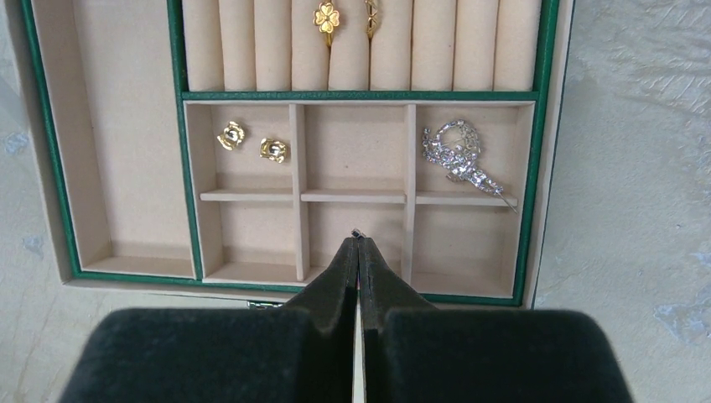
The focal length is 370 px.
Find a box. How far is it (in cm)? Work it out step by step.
Position in the image: (230, 201)
Edge pixels: (37, 153), (553, 153)
Span in pixels = 553 - 37 = 516 px
Physical span ~ 22.1 cm
Depth = focal length * physical span / span in pixels = 370 * 22.1 / 516 = 15.8 cm
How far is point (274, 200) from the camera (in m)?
0.162
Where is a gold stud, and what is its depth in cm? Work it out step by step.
Position in the image: (230, 138)
Edge pixels: (223, 147), (240, 126)
Span in pixels = sqrt((240 - 223)**2 + (147 - 126)**2) = 27 px
Physical span ~ 1.3 cm
Depth = focal length * physical span / span in pixels = 370 * 1.3 / 27 = 17.8 cm
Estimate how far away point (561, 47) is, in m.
0.130
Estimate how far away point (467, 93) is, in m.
0.139
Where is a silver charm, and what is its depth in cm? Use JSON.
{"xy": [455, 159], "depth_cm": 15.9}
